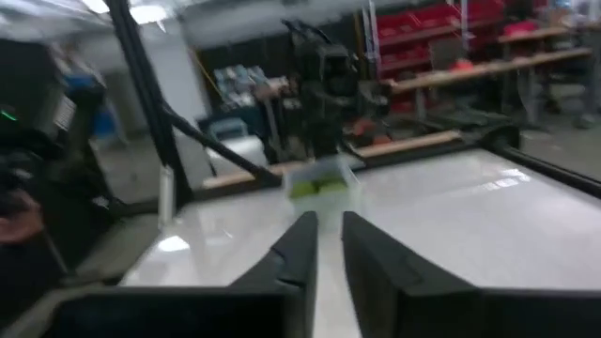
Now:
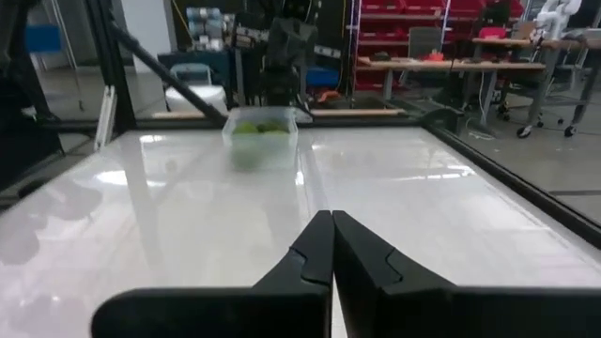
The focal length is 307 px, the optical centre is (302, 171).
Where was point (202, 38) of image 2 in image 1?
[231, 94]
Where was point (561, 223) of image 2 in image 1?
out of view
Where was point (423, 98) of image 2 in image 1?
[459, 108]
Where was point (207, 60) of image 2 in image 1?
[239, 114]
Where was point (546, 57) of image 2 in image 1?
[588, 41]
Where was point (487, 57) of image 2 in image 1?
[519, 53]
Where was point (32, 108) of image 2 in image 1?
[101, 198]
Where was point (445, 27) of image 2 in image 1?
[467, 34]
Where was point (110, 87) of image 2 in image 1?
[165, 167]
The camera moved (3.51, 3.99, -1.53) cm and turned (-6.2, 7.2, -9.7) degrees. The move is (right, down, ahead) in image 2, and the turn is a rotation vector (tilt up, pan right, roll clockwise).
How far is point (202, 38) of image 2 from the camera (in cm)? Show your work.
In image 1: (231, 94)
Lens distortion: small
Without the rotation = (231, 94) rotated by (6.2, -7.2, 9.7) degrees = (204, 39)
Parallax in x = 204 − 202 = 2 px, too small to triangulate
Depth ≈ 259.0 cm
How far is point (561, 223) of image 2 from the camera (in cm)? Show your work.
In image 1: out of view, so can't triangulate
Depth ≈ 39.0 cm
